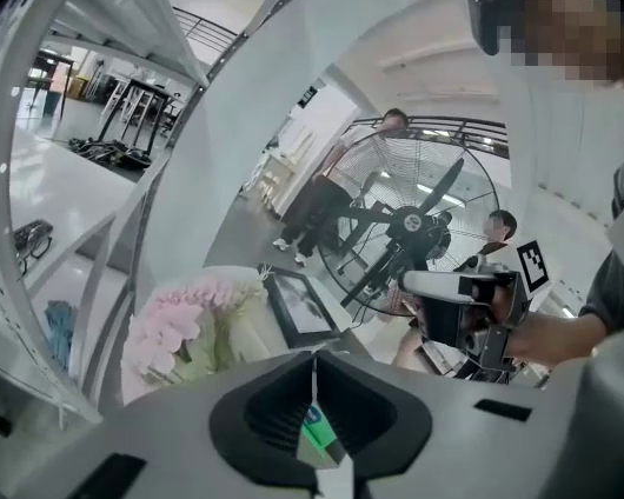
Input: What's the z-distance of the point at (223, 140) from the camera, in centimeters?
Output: 40.3 cm
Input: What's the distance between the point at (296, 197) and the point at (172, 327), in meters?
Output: 2.547 m
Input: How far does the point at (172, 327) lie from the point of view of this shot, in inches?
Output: 4.2 in
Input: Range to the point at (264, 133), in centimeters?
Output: 43.3 cm
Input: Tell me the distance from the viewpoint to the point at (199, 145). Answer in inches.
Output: 15.2 in
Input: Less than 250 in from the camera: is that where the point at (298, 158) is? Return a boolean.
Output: true
